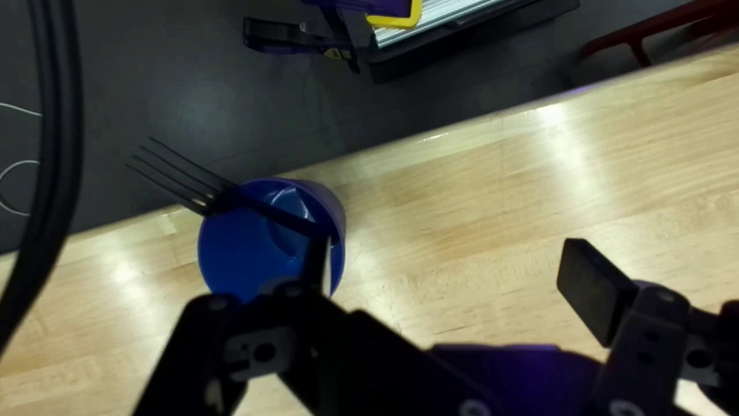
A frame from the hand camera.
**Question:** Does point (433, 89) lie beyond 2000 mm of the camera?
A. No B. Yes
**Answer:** A. No

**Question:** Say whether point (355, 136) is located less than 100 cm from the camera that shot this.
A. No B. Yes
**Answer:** A. No

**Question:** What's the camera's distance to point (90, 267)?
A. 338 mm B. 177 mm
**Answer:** A. 338 mm

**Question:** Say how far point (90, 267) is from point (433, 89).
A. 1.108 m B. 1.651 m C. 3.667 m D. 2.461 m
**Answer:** A. 1.108 m

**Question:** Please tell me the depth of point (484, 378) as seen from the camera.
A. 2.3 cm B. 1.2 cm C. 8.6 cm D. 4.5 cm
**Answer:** C. 8.6 cm

